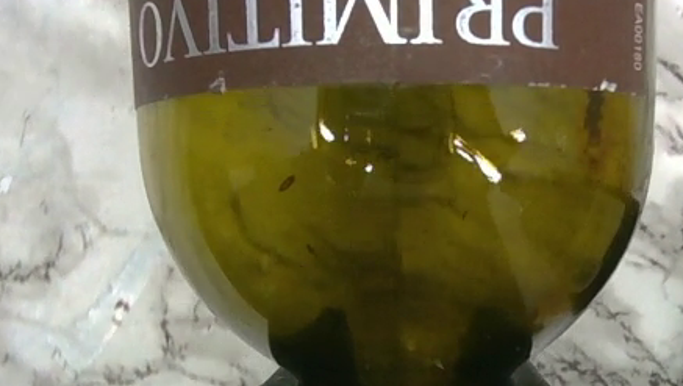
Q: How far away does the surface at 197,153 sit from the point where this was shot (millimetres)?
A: Estimated at 81 millimetres.
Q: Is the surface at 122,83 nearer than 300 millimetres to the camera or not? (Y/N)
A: Y
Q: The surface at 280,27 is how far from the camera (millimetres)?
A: Estimated at 71 millimetres.
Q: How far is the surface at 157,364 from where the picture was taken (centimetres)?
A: About 18.0 centimetres.
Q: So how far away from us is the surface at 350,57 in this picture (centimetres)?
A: Roughly 7.0 centimetres.
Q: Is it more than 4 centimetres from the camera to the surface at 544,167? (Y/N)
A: Y
